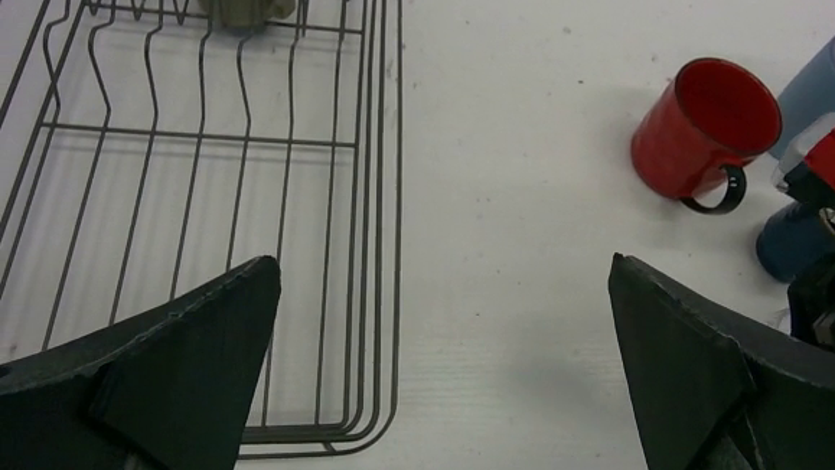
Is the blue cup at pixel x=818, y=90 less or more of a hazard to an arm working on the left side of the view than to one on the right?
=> less
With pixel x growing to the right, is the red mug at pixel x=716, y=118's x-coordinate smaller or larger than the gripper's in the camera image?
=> larger
